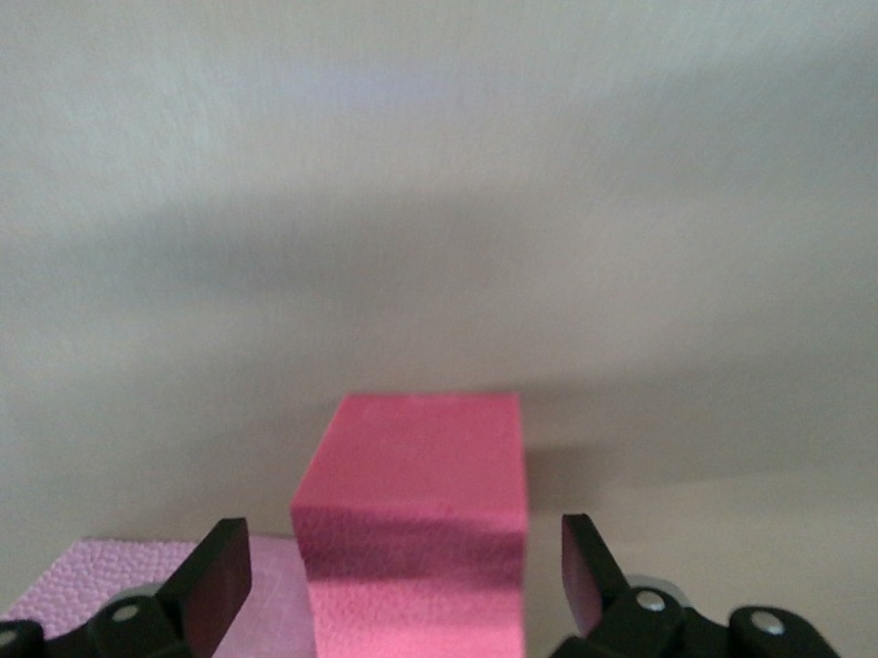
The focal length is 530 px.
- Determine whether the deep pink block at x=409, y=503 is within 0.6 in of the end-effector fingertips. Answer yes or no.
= no
